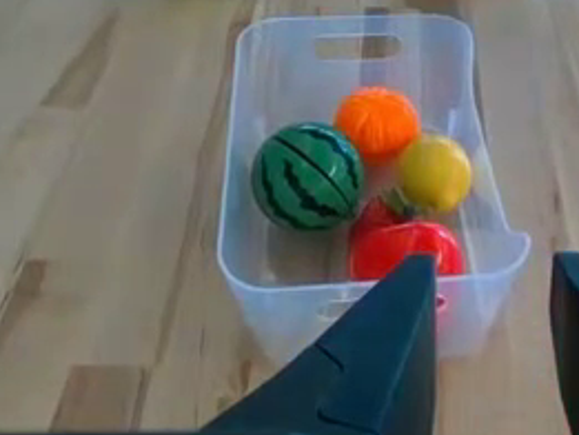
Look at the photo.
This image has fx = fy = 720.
Question: For the surface at (300, 149) and the surface at (103, 160), whose distance to the camera is larger?
Answer: The surface at (103, 160) sits farther back.

Question: The surface at (209, 18) vs the surface at (546, 318): is the first one farther from the camera? (yes/no)
Answer: Yes

Question: What's the distance to the surface at (211, 236) from the camera position?
Answer: Its depth is about 42.1 cm.

Question: What is the depth value of the surface at (471, 187)?
Answer: Looks like 43.4 cm.

